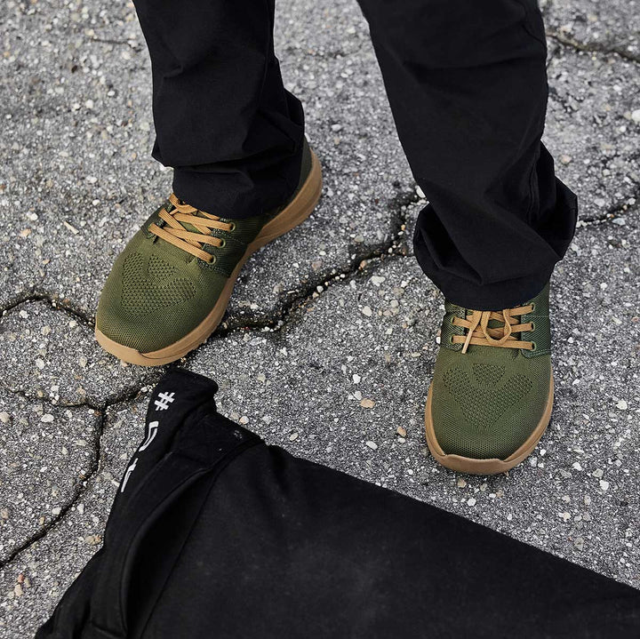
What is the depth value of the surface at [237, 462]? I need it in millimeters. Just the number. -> 810
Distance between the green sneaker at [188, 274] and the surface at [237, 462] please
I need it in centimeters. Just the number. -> 27.4
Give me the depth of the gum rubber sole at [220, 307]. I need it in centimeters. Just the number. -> 105.2
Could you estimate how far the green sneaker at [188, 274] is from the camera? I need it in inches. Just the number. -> 40.6
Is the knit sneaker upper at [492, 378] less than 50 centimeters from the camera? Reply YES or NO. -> NO
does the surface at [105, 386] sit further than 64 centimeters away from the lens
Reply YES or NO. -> YES
